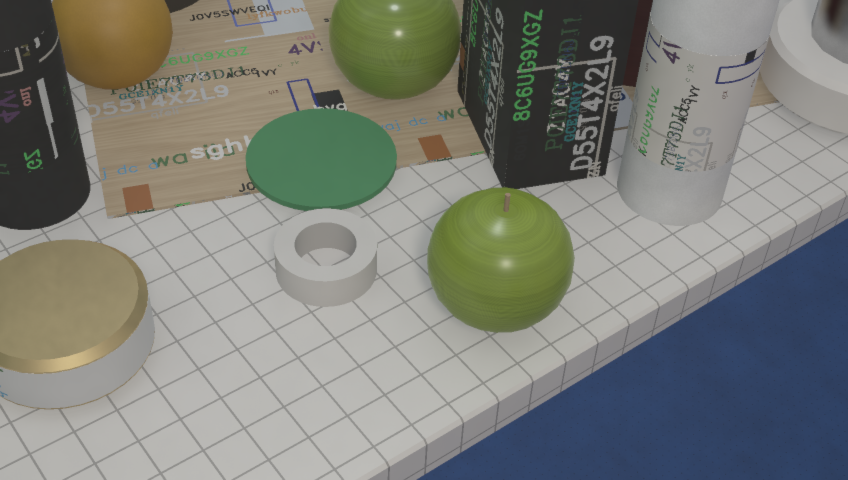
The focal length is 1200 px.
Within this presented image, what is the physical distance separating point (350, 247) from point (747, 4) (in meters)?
0.234

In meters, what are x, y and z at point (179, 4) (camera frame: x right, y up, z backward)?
(-0.161, 0.155, -0.790)

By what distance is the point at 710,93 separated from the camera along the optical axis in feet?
1.968

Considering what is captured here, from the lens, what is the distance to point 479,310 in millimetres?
569

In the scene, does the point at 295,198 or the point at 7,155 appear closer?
the point at 7,155

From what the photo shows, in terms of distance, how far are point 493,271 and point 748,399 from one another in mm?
937

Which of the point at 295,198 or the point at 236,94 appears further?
the point at 236,94

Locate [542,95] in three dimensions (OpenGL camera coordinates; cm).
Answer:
(6.3, 7.6, -63.3)

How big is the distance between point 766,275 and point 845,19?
89.5cm

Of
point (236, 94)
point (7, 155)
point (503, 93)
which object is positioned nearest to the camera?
point (7, 155)

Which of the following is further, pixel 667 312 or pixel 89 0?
pixel 89 0

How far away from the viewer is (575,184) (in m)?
0.686

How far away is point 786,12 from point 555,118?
0.205 m

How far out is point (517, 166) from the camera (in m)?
0.665

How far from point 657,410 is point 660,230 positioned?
2.538 feet

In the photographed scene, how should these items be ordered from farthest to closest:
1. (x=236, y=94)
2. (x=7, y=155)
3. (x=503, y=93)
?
1. (x=236, y=94)
2. (x=503, y=93)
3. (x=7, y=155)

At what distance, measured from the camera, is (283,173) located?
2.214ft

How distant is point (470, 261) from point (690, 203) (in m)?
0.157

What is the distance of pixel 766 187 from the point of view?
0.690m

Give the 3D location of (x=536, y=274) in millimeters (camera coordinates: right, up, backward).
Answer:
(53, -16, -561)

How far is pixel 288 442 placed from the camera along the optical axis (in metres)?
0.552

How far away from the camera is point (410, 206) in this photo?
668 mm

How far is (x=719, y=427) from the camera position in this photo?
1.380 metres
